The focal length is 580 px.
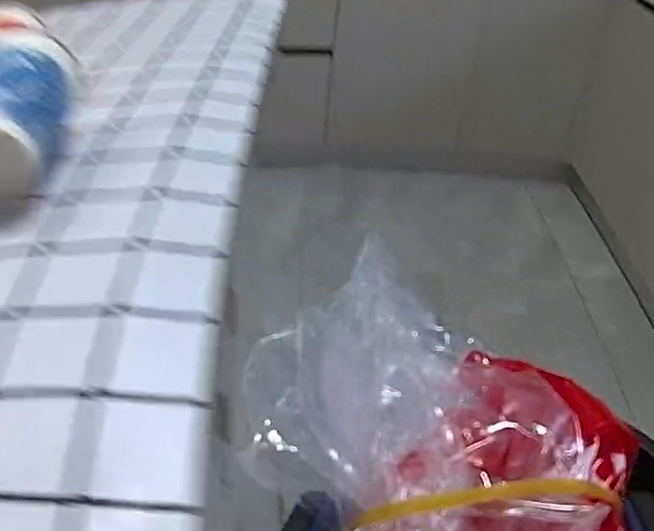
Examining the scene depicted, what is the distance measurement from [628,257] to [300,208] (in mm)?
999

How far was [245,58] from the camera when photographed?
1.328 feet

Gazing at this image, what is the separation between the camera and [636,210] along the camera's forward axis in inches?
59.09

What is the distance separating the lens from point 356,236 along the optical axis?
5.500 ft

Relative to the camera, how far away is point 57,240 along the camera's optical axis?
236 mm

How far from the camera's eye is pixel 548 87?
1.728 meters

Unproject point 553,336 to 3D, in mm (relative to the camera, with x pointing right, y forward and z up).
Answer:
(578, 1397, -176)

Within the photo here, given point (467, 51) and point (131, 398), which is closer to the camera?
point (131, 398)

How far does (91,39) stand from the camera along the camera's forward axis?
447 millimetres

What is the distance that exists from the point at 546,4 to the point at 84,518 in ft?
5.872

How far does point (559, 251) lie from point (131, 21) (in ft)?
4.913

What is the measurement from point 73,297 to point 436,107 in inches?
67.90

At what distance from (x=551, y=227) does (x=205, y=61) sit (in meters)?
1.590

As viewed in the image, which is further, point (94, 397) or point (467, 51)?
point (467, 51)

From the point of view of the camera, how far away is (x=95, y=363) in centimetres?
18.5

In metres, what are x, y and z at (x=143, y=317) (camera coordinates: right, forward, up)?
(-0.067, 0.203, -0.017)

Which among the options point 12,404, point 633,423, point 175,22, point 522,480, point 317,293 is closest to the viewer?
point 522,480

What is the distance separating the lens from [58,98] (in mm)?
265

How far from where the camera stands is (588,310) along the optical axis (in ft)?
4.855

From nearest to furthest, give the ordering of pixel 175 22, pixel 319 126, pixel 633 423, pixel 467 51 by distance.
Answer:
pixel 175 22
pixel 633 423
pixel 467 51
pixel 319 126

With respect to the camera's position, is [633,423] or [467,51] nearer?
[633,423]

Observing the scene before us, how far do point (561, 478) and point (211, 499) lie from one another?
0.334 feet

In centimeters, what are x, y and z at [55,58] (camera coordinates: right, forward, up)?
(-14.6, 26.6, 11.0)
